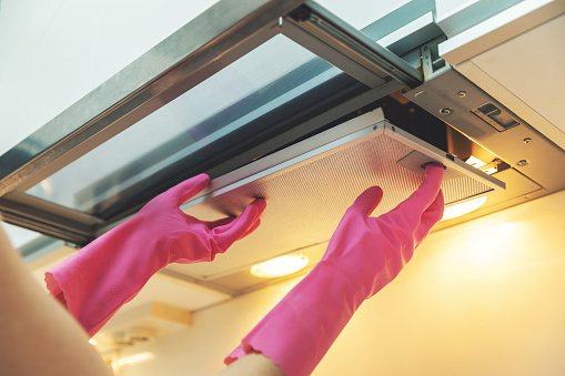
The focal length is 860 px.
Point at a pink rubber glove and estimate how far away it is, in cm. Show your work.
Position in the image: (143, 254)
Edges: (59, 298), (263, 201)
Size in the image = sqrt((263 - 59)^2 + (298 - 201)^2) = 226 px
Physical size ≈ 26.7 cm
Depth = focal length * physical size / size in the image = 860 * 26.7 / 226 = 101.6 cm
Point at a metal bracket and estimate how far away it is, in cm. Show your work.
Position in the image: (433, 59)
Edges: (432, 78), (434, 39)
Size in the image = sqrt((434 - 432)^2 + (78 - 39)^2) = 39 px
Physical size ≈ 4.2 cm
Depth = focal length * physical size / size in the image = 860 * 4.2 / 39 = 92.6 cm
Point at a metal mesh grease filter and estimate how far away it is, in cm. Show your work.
Position in the image: (316, 201)
Edges: (170, 267), (470, 176)
Size in the image = sqrt((470 - 170)^2 + (267 - 176)^2) = 313 px
Physical size ≈ 38.5 cm
Depth = focal length * physical size / size in the image = 860 * 38.5 / 313 = 105.8 cm
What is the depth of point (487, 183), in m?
1.033
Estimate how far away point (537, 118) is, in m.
0.959
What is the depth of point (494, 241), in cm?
119.4
